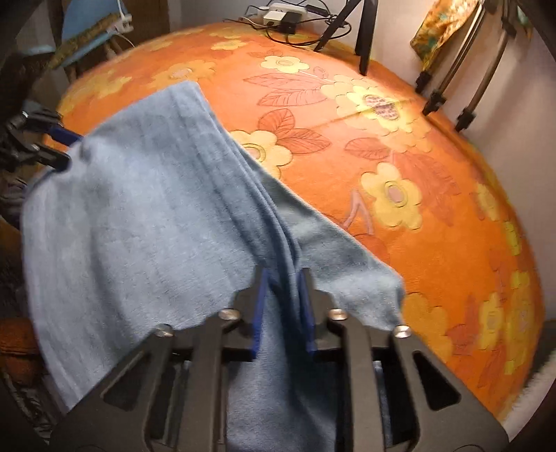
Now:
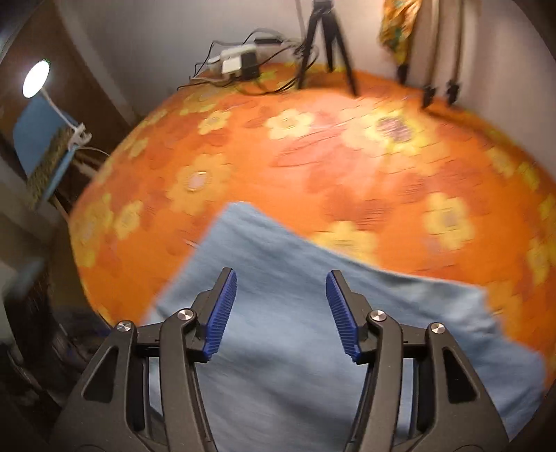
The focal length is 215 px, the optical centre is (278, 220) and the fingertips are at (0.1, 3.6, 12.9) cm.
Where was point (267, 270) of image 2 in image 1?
[171, 132]
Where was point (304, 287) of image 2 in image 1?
[189, 159]
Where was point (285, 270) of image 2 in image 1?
[183, 133]
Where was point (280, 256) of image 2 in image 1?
[188, 124]
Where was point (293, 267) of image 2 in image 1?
[191, 134]
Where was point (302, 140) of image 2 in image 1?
[284, 74]
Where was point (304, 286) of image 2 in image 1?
[191, 158]
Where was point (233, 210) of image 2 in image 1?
[183, 83]
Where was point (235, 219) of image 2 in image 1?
[179, 91]
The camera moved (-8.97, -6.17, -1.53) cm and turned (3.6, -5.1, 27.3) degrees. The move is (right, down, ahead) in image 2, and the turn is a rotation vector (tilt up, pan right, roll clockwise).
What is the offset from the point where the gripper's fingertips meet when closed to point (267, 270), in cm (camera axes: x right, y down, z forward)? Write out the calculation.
Match in image 1: (171, 132)
Lens distortion: too large to triangulate
Depth by eye ≈ 17.4 cm
Right of the camera = (x - centre x) * depth / focal length = (267 - 278) * 17.4 / 215 = -0.9 cm
Down from the camera = (y - centre y) * depth / focal length = (270 - 220) * 17.4 / 215 = 4.0 cm
From the fingertips = (right, down, depth) - fingertips = (-0.9, 4.0, 17.4) - (0.1, 3.6, 12.9) = (-1.0, 0.4, 4.5) cm
Would closing now pinch that exact spot? no
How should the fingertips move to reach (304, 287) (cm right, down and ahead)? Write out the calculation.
Match in image 1: (189, 159)
Lens distortion: too large to triangulate
Depth by eye ≈ 16.4 cm
Right of the camera ≈ 2.1 cm
Down from the camera ≈ 5.3 cm
From the fingertips = (right, down, depth) - fingertips = (2.1, 5.3, 16.4) - (0.1, 3.6, 12.9) = (2.0, 1.7, 3.5) cm
Would closing now pinch that exact spot? no
